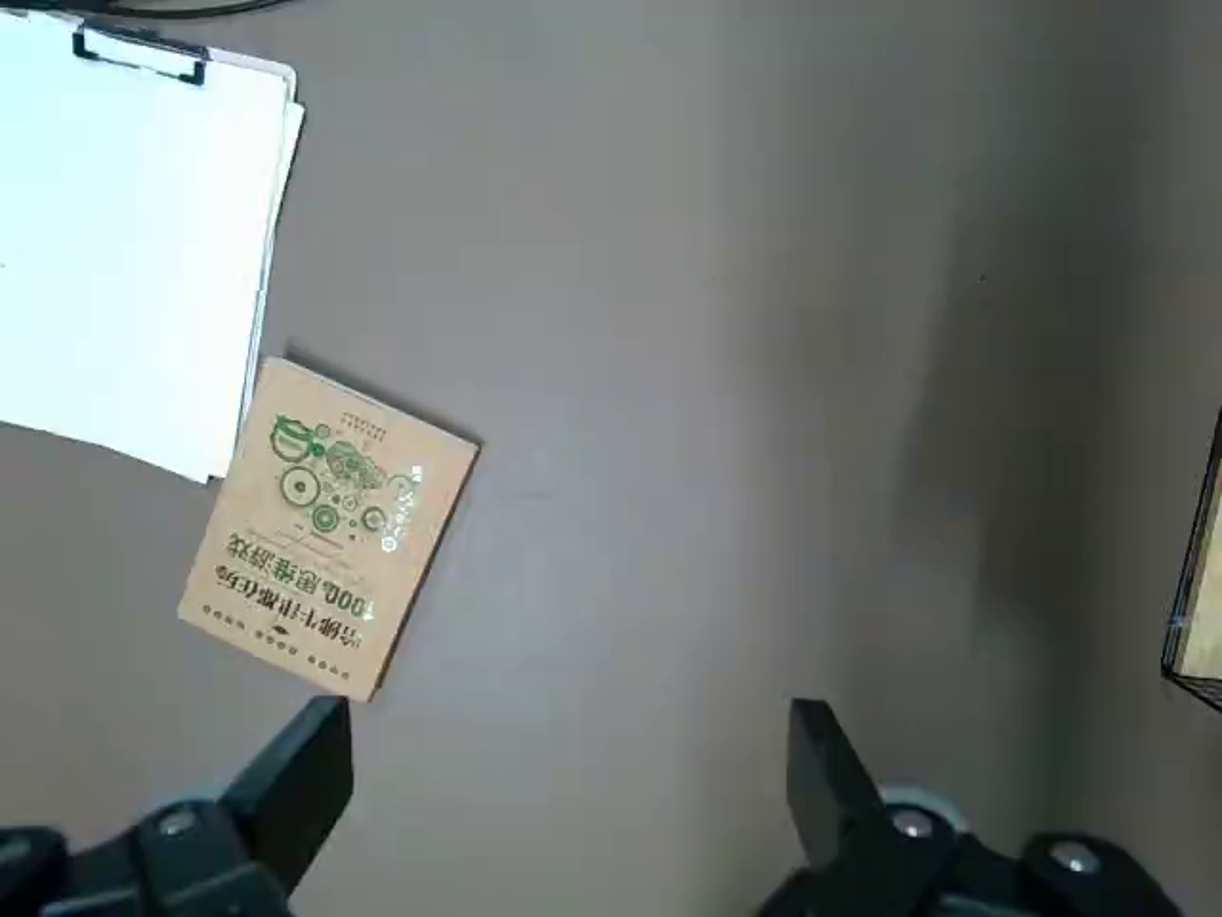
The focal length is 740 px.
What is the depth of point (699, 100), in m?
0.520
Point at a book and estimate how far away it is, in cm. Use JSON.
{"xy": [340, 488], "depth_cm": 56.7}
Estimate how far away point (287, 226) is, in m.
0.551
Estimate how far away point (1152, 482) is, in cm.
54.7
